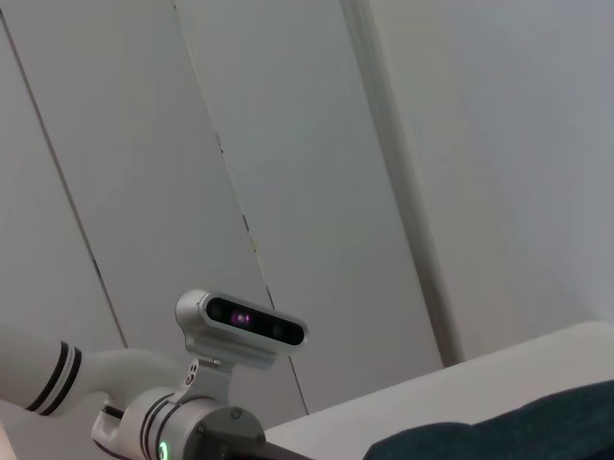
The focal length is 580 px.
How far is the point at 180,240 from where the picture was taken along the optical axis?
130.9cm

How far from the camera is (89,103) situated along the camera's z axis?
1254mm

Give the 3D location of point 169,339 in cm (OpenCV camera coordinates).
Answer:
(-33.2, 24.7, 134.3)

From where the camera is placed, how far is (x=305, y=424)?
735 mm

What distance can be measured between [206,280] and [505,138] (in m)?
0.756

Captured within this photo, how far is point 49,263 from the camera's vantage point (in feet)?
4.248

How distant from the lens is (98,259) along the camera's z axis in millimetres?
1301

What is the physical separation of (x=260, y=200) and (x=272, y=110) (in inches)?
7.90

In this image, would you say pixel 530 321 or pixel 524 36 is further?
pixel 530 321

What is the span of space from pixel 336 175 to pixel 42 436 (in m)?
0.914

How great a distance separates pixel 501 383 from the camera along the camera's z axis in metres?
0.699

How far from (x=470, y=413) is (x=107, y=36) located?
1.049 m

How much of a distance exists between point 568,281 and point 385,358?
0.640 meters

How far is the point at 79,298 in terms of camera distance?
51.67 inches

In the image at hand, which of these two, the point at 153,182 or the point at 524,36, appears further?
the point at 153,182

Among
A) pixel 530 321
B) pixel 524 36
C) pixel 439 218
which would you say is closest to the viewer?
pixel 524 36

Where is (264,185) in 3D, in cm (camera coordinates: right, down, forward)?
(-11.1, -10.6, 129.9)

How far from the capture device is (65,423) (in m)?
1.365

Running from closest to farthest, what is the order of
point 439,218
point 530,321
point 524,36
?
point 524,36 → point 530,321 → point 439,218

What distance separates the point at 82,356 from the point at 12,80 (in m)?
1.043

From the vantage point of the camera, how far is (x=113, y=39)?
1243 mm

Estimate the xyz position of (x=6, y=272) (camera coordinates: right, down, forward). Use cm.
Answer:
(-67.7, 8.9, 129.2)

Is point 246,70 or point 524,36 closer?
point 524,36
